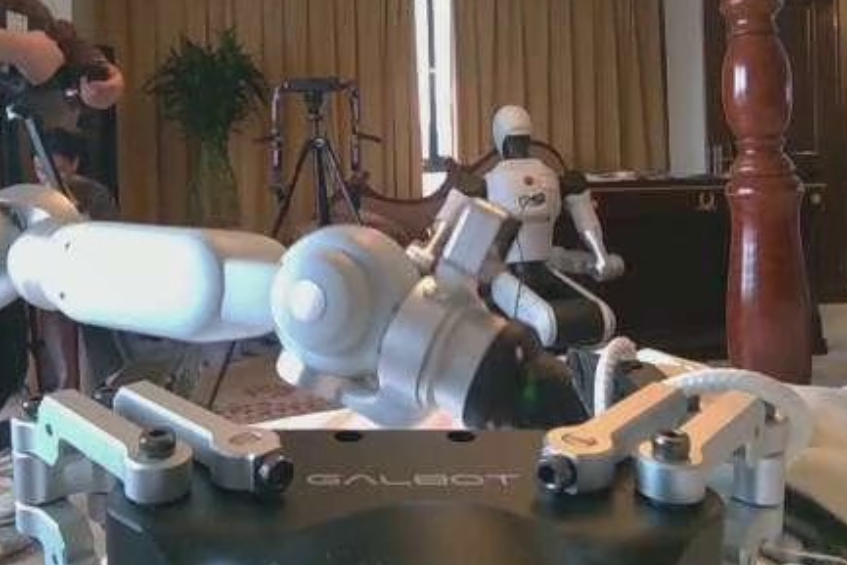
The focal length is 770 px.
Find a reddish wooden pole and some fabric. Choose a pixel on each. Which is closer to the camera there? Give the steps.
Reddish wooden pole: at (769, 294), depth: about 94.4 cm
Fabric: at (564, 45), depth: about 544.9 cm
Compare the depths: 94.4 < 544.9
Answer: reddish wooden pole
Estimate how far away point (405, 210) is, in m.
4.809
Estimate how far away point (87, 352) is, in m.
2.944
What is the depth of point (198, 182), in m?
4.872
